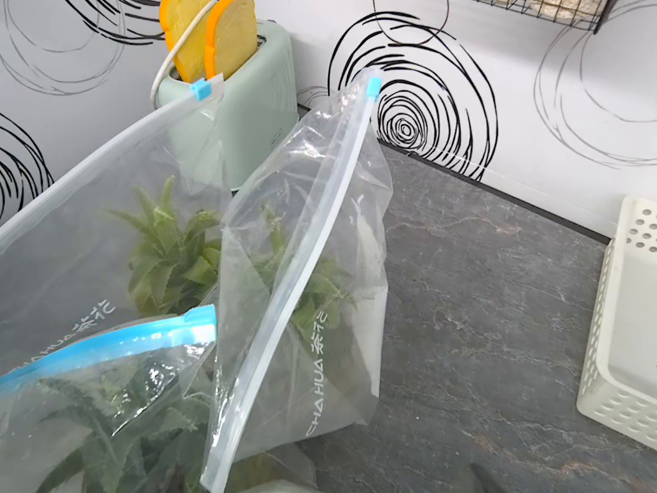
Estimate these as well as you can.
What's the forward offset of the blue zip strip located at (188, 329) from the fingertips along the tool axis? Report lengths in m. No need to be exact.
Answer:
0.09 m
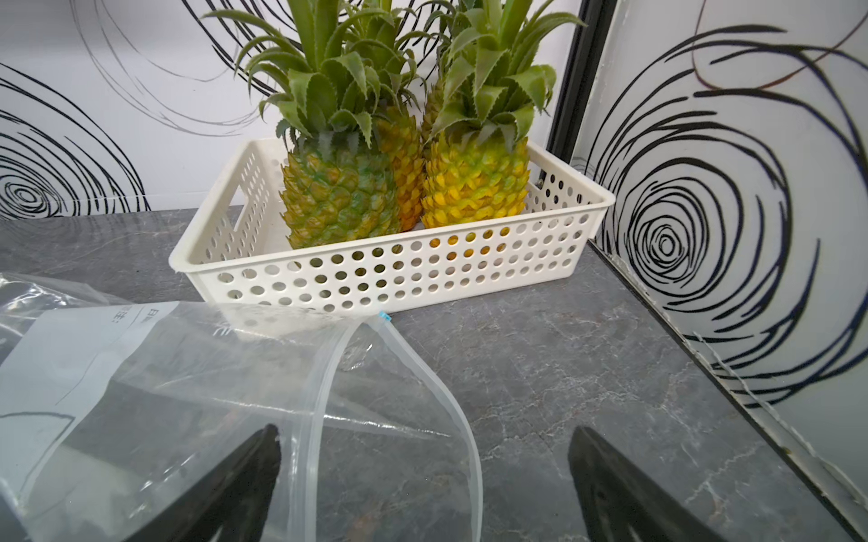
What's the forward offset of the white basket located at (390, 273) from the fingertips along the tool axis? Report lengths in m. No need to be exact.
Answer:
0.15 m
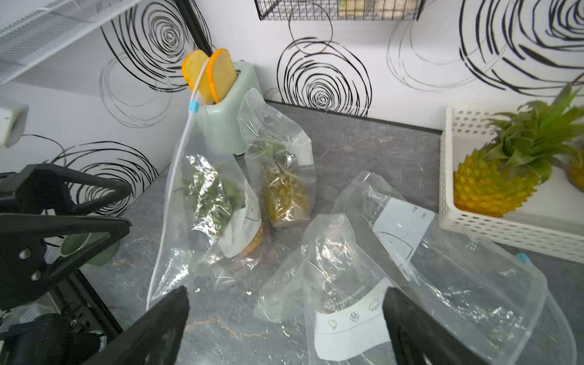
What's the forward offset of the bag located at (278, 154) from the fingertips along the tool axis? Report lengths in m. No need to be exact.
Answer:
0.34 m
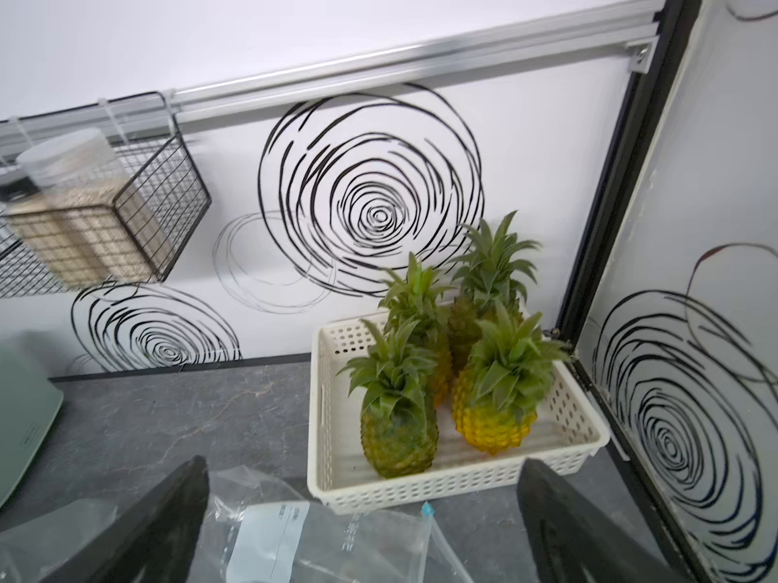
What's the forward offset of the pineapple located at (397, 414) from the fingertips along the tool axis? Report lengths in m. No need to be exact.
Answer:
0.19 m
